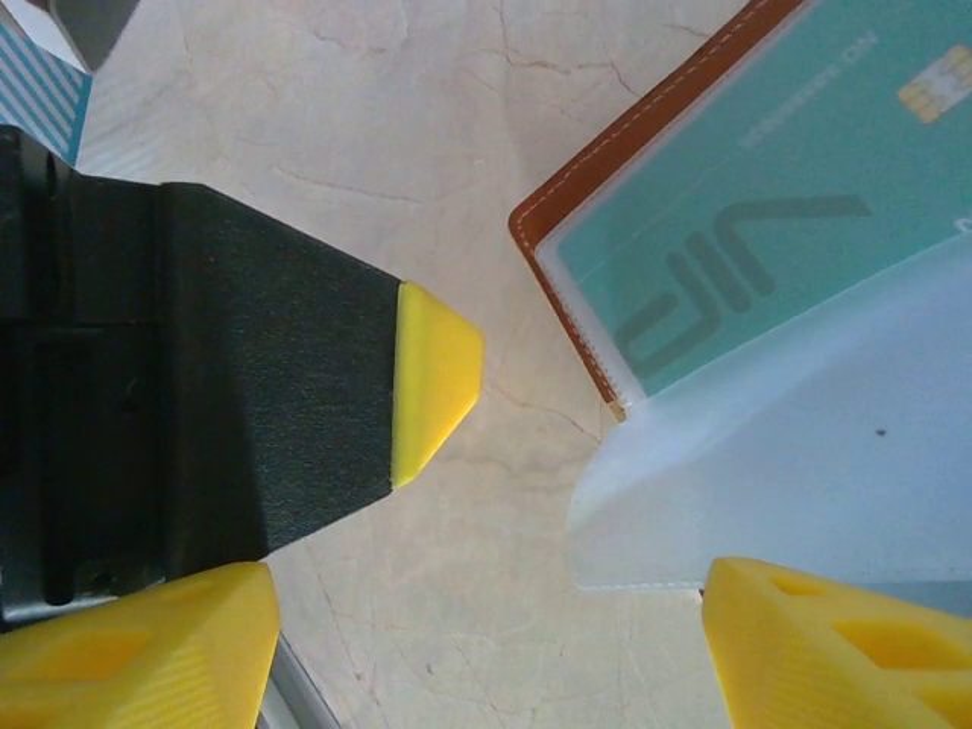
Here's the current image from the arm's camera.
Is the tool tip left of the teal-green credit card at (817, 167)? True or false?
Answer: true
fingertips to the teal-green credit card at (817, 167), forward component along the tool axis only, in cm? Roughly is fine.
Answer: around 5cm
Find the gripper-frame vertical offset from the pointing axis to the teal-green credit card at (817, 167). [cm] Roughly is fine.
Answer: 6cm up
